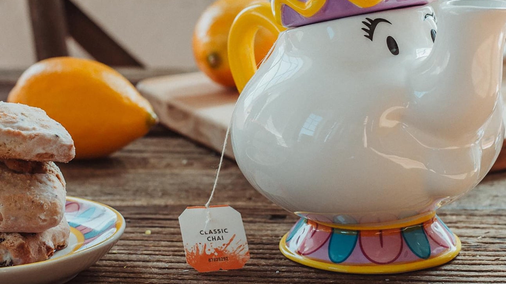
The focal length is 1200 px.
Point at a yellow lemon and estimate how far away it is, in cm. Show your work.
Position in the image: (87, 103)
Edges: (22, 74), (146, 131)
Span in the image = sqrt((146 - 22)^2 + (131 - 74)^2) = 136 px
Real span ≈ 9.4 cm
Depth = focal length * real span / span in the image = 1200 * 9.4 / 136 = 82.9 cm
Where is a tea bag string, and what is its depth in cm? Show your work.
Position in the image: (218, 170)
Edges: (207, 218), (229, 123)
Span in the image = sqrt((229 - 207)^2 + (218 - 123)^2) = 98 px
Real span ≈ 5.3 cm
Depth = focal length * real span / span in the image = 1200 * 5.3 / 98 = 64.9 cm
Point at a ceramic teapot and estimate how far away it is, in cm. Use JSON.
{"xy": [369, 104], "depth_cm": 60.1}
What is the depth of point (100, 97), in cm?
82.0
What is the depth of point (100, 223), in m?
0.648
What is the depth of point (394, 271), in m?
0.631
